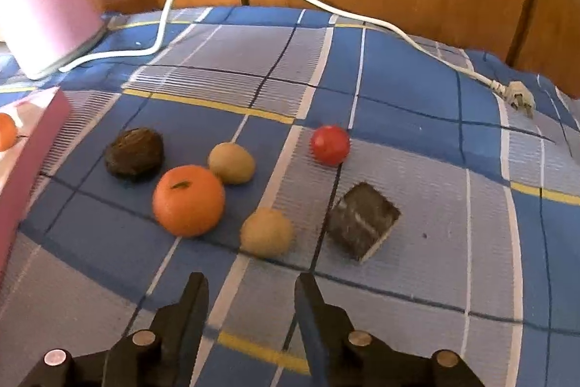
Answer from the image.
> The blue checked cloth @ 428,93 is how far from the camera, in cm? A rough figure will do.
21
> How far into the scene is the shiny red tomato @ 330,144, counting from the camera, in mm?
175
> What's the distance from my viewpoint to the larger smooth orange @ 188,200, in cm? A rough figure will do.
14
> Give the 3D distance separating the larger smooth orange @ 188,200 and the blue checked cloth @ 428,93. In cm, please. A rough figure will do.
21
